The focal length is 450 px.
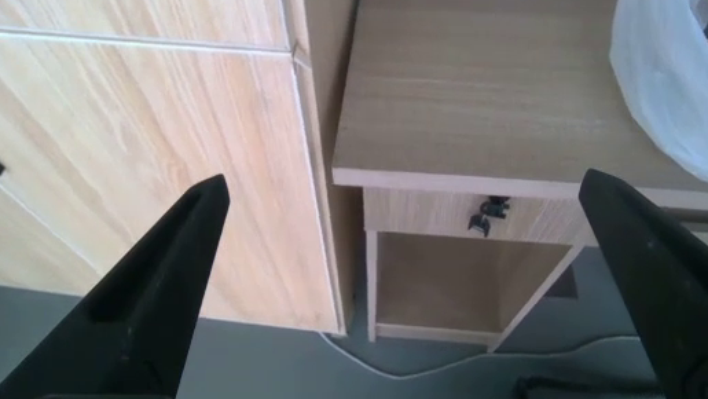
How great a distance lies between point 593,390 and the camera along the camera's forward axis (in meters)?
0.969

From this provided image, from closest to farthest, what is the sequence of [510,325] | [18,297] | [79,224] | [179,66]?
[179,66] < [79,224] < [510,325] < [18,297]

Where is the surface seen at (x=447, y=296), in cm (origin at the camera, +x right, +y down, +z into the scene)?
(19.4, 20.4, 95.8)

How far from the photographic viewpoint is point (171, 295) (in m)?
0.094

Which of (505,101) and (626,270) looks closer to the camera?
(626,270)

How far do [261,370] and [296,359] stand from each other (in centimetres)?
7.8

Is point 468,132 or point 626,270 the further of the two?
point 468,132

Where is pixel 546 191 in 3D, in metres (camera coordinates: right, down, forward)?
(0.180, -0.007, 0.431)

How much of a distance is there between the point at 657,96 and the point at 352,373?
2.648 ft

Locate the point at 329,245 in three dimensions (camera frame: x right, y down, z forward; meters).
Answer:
(-0.034, 0.064, 0.631)

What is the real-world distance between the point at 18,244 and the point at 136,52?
598 mm

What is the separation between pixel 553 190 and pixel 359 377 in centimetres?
71.4

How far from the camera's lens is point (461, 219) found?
19.95 inches

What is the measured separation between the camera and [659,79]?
40.5 centimetres

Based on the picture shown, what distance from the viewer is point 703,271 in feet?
0.298

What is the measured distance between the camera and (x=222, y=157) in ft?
1.620

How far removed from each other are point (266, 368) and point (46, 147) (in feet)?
2.213

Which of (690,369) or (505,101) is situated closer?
(690,369)

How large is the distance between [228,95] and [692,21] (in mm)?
396

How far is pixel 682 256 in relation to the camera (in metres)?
0.095

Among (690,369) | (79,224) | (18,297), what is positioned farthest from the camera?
(18,297)

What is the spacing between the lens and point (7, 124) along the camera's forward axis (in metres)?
0.495

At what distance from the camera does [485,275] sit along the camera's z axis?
0.983 m
